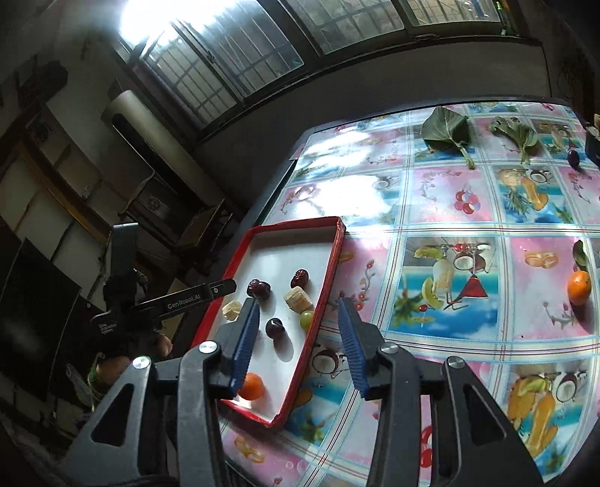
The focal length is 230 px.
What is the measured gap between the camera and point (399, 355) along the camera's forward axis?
73mm

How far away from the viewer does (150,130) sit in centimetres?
141.1

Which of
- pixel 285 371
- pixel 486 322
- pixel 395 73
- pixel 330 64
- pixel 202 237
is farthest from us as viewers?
pixel 202 237

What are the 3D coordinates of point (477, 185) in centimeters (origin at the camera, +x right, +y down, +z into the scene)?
(27.0, -9.3, 25.8)

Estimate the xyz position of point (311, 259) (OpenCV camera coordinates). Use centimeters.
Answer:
(2.1, 2.0, 35.4)

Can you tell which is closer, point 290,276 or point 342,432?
point 342,432

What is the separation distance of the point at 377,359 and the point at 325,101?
4.623ft

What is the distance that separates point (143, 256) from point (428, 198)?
2.103 m

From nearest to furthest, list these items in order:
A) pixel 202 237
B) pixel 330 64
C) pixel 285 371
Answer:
pixel 285 371, pixel 330 64, pixel 202 237

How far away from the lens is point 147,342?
0.516 ft

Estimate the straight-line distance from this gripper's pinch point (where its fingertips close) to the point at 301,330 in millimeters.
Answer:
171

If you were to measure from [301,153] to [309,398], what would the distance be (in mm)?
581

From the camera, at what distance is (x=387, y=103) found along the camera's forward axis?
3.329ft

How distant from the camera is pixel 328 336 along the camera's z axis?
263mm

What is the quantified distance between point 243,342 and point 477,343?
8.70 inches

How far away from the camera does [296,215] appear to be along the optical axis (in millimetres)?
451

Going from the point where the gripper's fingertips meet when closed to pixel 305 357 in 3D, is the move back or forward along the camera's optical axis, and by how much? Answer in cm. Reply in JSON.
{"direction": "forward", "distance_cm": 10.8}

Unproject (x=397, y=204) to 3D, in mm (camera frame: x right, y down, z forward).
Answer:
(154, -66, 329)

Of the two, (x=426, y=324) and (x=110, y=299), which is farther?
(x=426, y=324)

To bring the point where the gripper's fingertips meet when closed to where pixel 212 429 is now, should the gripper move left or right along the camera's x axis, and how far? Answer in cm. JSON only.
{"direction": "left", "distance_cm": 2.3}

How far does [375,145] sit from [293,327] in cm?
40.9

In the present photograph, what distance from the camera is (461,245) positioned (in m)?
0.231

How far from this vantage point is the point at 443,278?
0.736 feet

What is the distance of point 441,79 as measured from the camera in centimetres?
76.0

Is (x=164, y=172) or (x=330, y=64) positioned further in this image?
(x=164, y=172)

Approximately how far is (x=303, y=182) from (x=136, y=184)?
1.687 meters

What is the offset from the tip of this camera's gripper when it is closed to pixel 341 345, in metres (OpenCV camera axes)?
(0.050, 0.078, 0.117)
